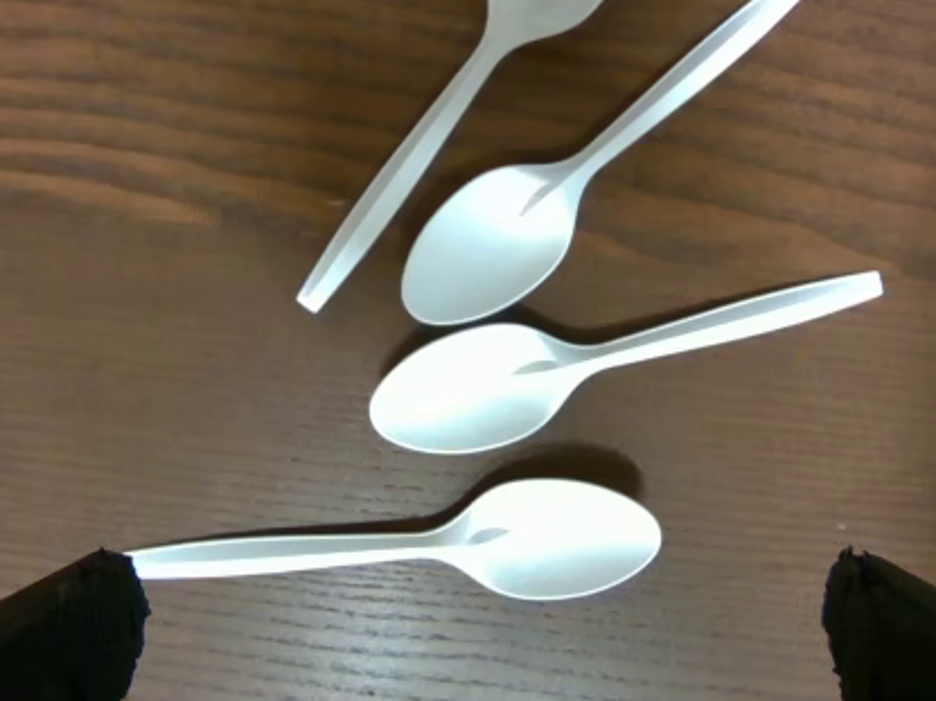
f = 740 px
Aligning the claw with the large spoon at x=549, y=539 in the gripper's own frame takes 22 millimeters right and 82 millimeters down.
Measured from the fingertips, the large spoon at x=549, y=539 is 133 millimeters away.
